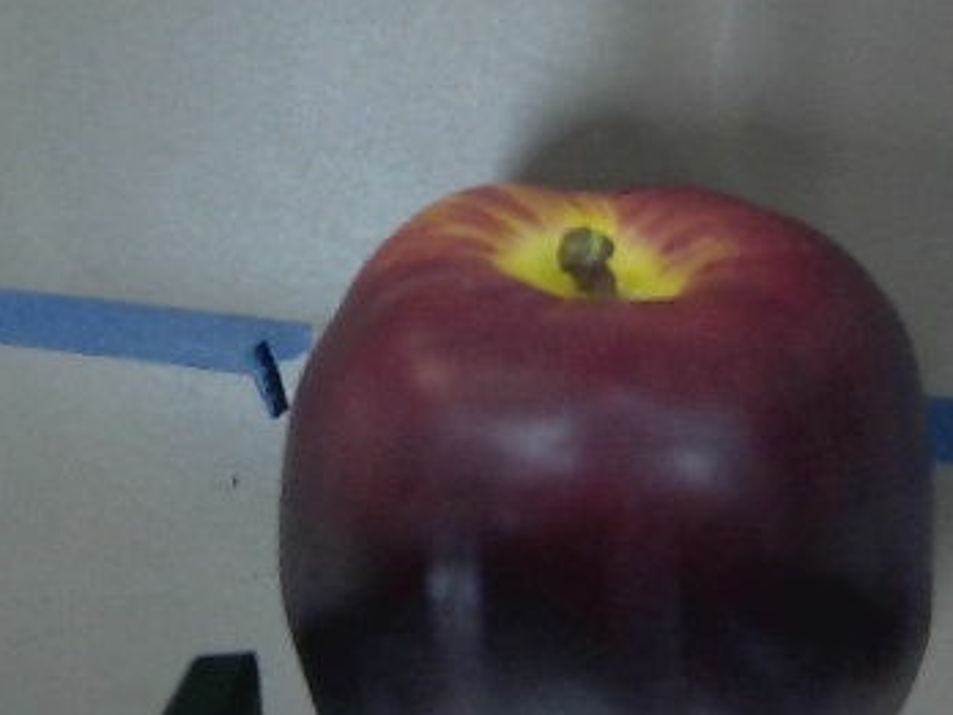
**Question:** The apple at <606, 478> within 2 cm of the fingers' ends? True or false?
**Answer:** false

